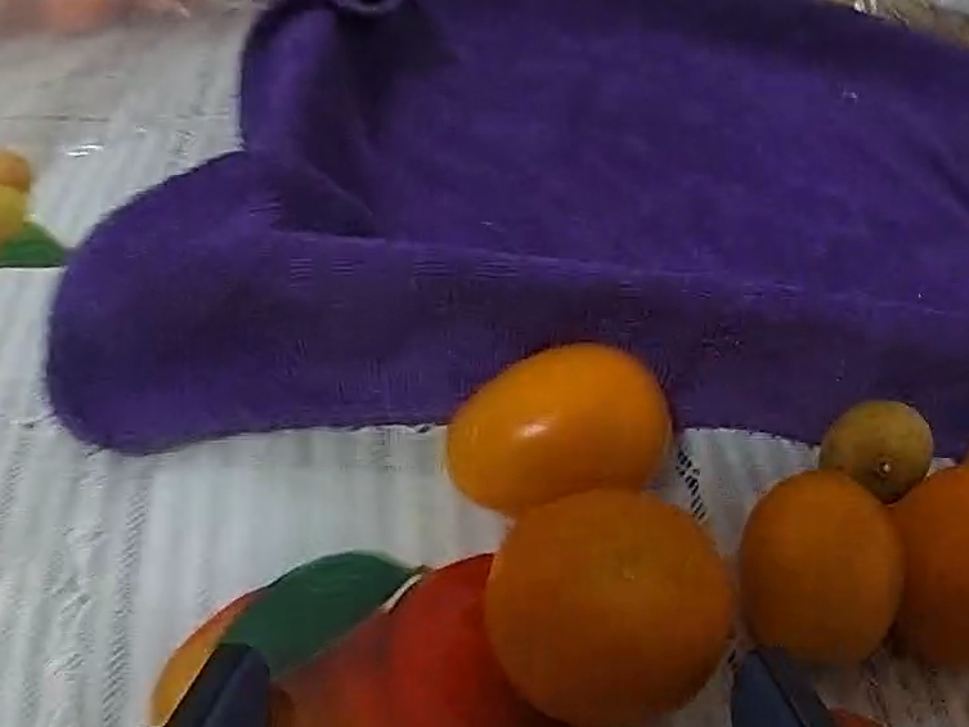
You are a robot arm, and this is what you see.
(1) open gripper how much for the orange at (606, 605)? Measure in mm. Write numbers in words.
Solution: thirty-eight millimetres
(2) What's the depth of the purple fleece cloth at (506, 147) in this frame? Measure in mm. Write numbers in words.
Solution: two hundred fifteen millimetres
